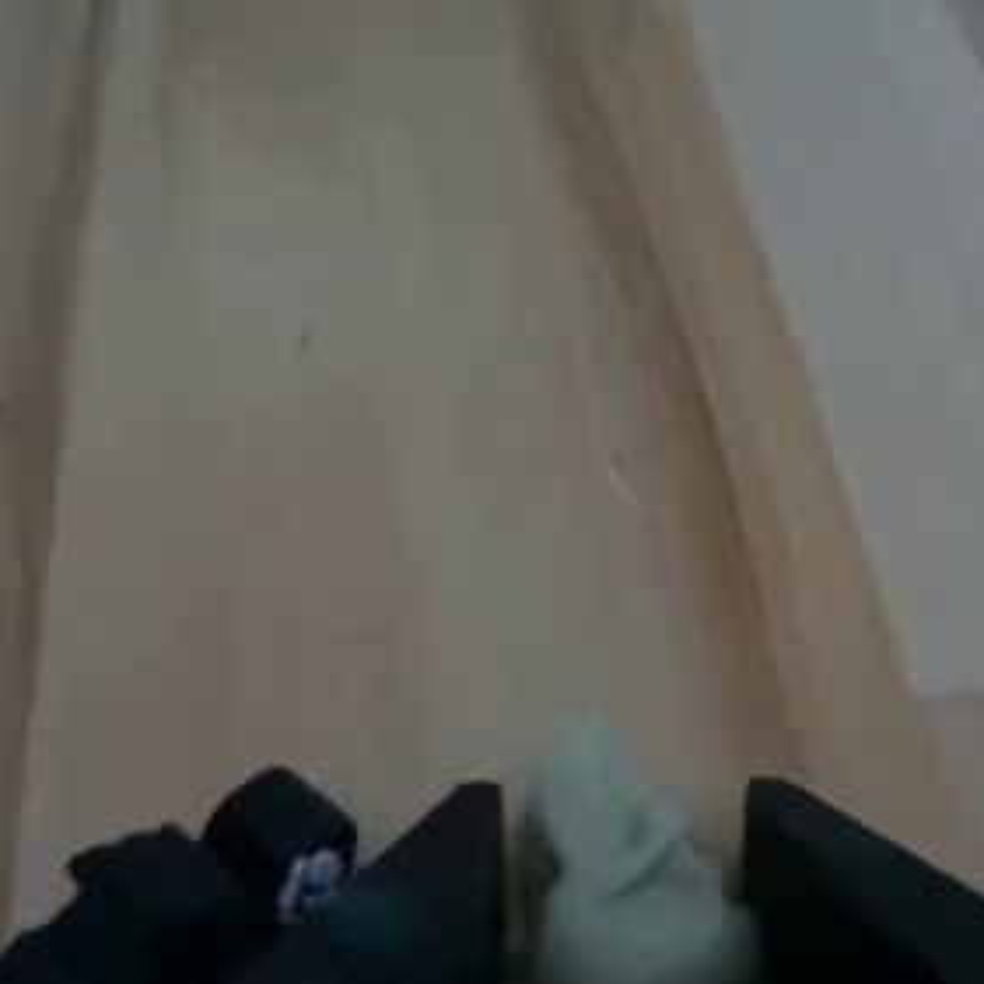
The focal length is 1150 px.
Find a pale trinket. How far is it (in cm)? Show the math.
Position in the image: (625, 940)
Opposite edges: (525, 921), (759, 940)
Span in the image = √((759 − 525)² + (940 − 921)²) = 235 px
Actual span ≈ 2.0 cm
Distance = focal length × actual span ÷ span in the image = 1150 × 2.0 ÷ 235 = 9.8 cm
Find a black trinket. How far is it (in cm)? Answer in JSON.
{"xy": [155, 919], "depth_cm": 9.3}
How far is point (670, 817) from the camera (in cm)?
10.5
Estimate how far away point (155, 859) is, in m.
0.096
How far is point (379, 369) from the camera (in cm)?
14.5
